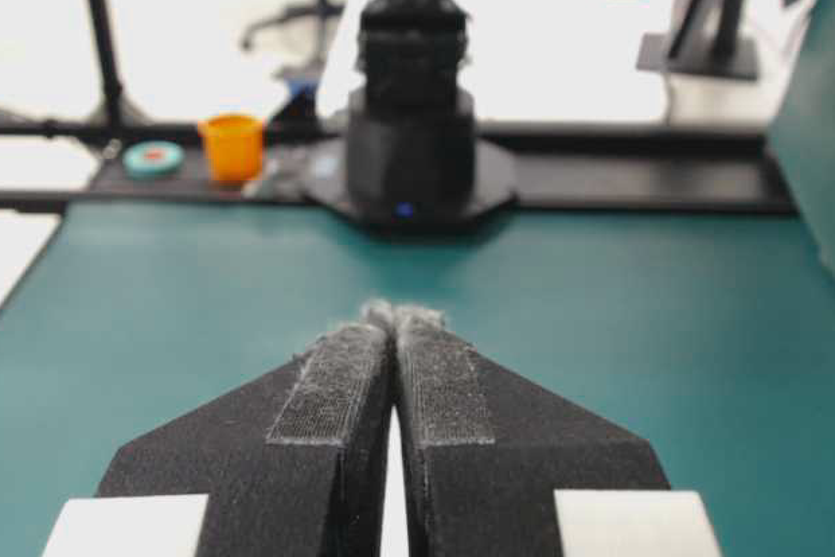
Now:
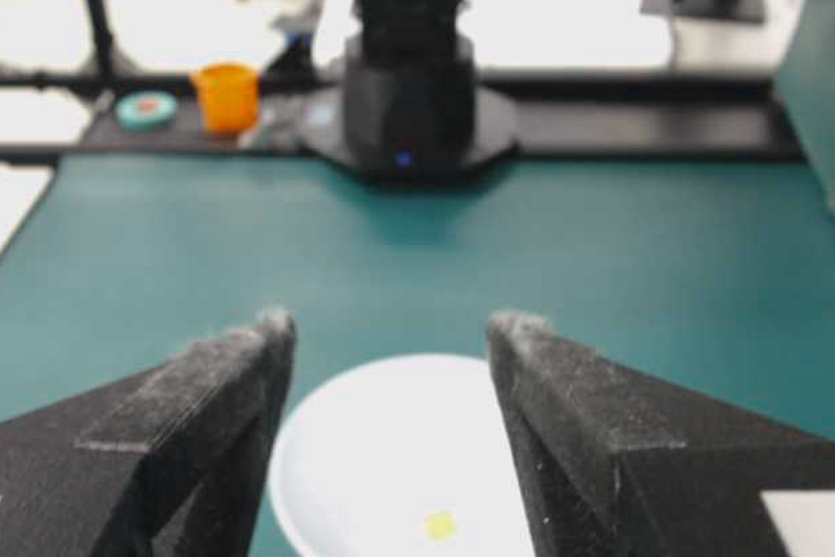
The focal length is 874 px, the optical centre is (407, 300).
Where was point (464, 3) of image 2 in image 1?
[465, 59]
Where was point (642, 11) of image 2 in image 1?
[638, 67]
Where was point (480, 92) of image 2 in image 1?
[480, 145]
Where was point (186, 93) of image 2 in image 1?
[192, 143]
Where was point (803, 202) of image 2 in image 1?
[796, 255]
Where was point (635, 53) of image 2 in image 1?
[631, 108]
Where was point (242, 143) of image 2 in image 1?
[247, 192]
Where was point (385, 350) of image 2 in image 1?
hidden
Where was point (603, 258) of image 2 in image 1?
[599, 309]
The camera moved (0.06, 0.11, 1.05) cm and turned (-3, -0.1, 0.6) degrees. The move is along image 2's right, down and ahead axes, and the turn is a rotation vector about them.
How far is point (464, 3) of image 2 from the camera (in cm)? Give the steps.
Same point in image 1: (465, 59)
Lens distortion: small
Without the rotation = (465, 59) rotated by (3, 0.1, -0.6) degrees = (465, 8)
Parallax in y = 8 - 3 = 5 px, too small to triangulate
Depth by eye ≈ 68.9 cm
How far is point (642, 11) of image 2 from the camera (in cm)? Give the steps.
Same point in image 1: (638, 67)
Lens distortion: small
Without the rotation = (638, 67) rotated by (3, 0.1, -0.6) degrees = (641, 15)
Parallax in y = 15 - 11 = 4 px, too small to triangulate
Depth by eye ≈ 116.3 cm
